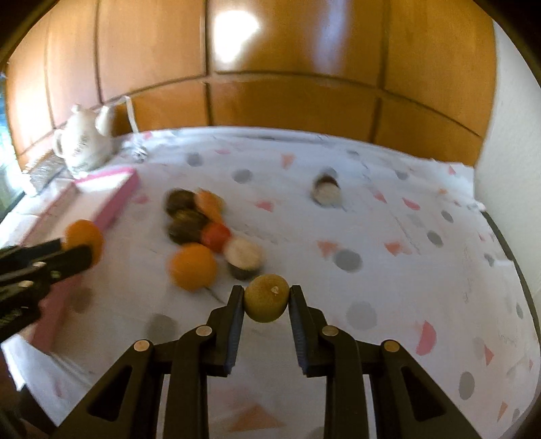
Query: Tell me which of point 290,399 and point 385,201 is more distant from the lens.
Result: point 385,201
Query: Tell me which of point 289,79 and point 303,228 is more distant from the lens.
Result: point 289,79
Query: Tell me which of point 344,66 and point 329,406 is more distant from the lens.
Result: point 344,66
